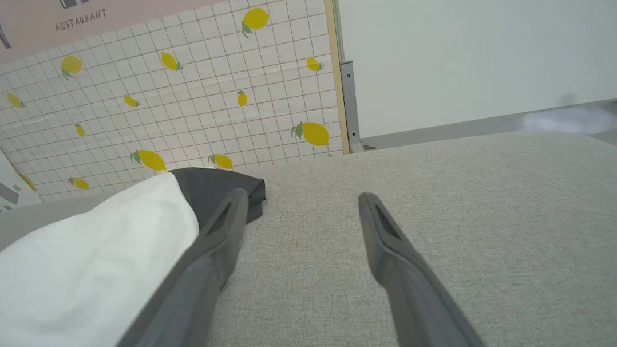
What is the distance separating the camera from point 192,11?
74.0cm

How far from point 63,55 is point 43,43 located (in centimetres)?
6.4

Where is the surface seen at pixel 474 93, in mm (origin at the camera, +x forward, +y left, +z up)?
(1033, -590, 285)

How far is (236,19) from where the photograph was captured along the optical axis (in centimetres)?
75.0

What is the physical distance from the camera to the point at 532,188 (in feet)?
0.954

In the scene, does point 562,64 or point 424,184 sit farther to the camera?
point 562,64

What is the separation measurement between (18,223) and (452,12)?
3.928 ft

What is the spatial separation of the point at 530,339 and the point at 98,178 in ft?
4.164

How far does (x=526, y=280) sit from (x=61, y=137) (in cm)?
127.8

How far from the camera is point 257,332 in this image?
191 millimetres

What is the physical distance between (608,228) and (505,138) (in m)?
0.184

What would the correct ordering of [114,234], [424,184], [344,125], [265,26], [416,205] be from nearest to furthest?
[114,234]
[416,205]
[424,184]
[265,26]
[344,125]

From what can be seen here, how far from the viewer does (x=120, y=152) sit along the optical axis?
96.4 cm

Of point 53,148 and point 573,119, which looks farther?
point 573,119

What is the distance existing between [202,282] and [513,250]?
0.815 ft

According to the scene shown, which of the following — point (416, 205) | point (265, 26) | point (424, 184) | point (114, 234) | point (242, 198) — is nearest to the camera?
point (242, 198)

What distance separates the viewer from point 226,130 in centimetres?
91.4

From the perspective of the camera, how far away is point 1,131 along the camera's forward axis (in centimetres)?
92.2

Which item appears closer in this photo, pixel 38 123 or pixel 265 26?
pixel 265 26

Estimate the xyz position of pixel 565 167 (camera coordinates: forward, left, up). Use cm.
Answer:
(31.5, -28.1, 0.7)

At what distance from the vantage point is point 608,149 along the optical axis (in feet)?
1.133

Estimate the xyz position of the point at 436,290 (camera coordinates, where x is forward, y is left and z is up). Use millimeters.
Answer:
(72, -32, -29)

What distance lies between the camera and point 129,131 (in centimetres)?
92.1
